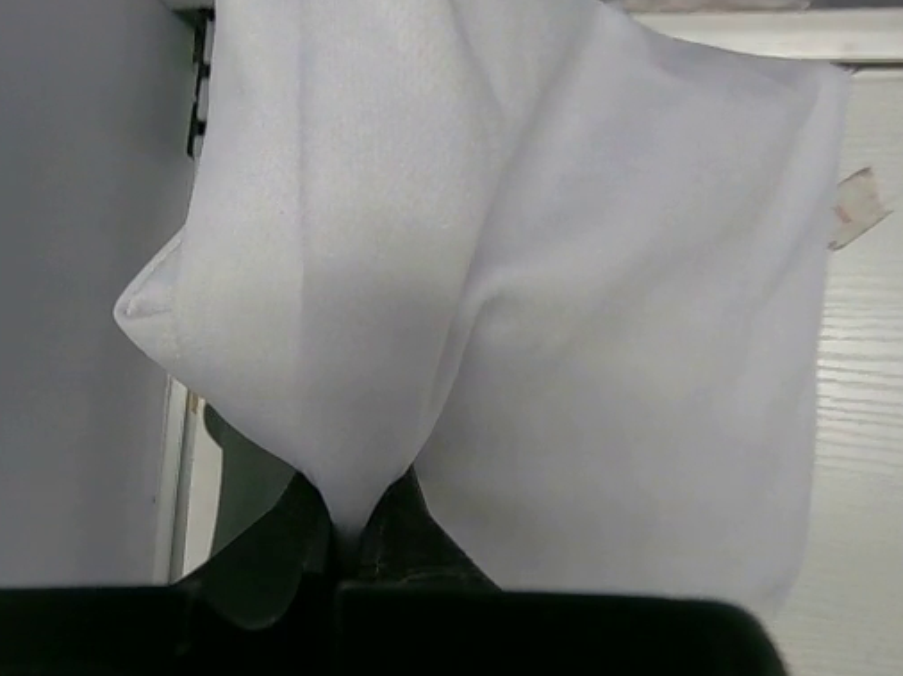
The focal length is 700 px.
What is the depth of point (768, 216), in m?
0.26
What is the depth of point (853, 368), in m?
0.27
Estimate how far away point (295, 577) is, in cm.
8.3
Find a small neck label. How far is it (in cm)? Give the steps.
Location: (853, 207)
Edges: (837, 187), (866, 230)
Size in pixels = √((866 − 837)² + (230 − 187)²) = 52 px
Actual size ≈ 2.0 cm
Depth = focal length × actual size / size in pixels = 700 × 2.0 / 52 = 26.9 cm
